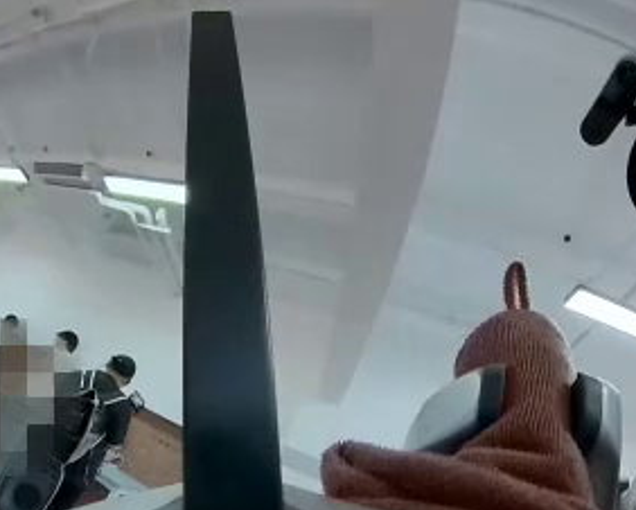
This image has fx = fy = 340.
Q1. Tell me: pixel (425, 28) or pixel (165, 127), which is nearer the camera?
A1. pixel (425, 28)

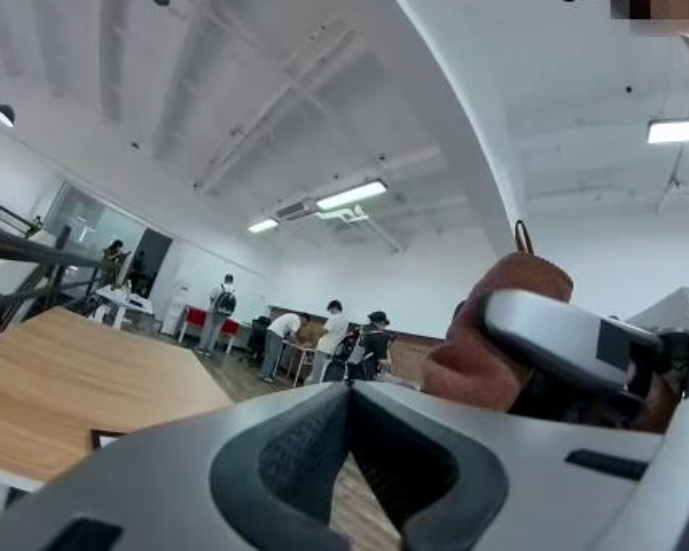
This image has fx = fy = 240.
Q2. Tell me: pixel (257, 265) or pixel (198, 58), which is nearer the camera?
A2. pixel (198, 58)

